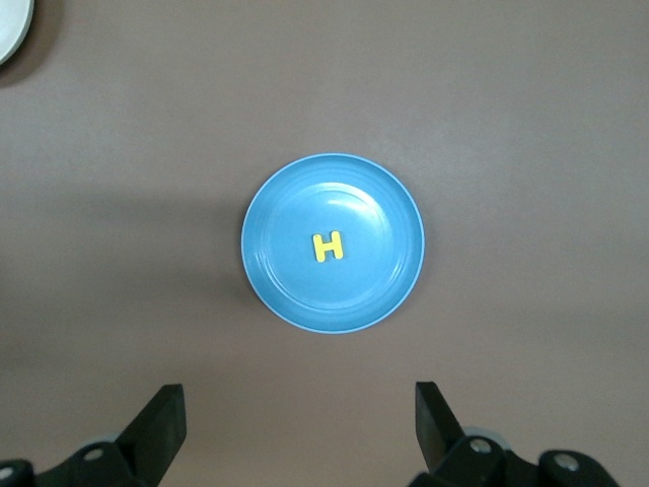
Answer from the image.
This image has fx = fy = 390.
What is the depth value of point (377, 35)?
Roughly 42 cm
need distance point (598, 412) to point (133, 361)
Roughly 57 cm
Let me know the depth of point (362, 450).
Roughly 49 cm
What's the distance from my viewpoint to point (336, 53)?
Roughly 42 cm
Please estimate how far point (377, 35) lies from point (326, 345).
Roughly 35 cm
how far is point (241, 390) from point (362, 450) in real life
Roughly 17 cm
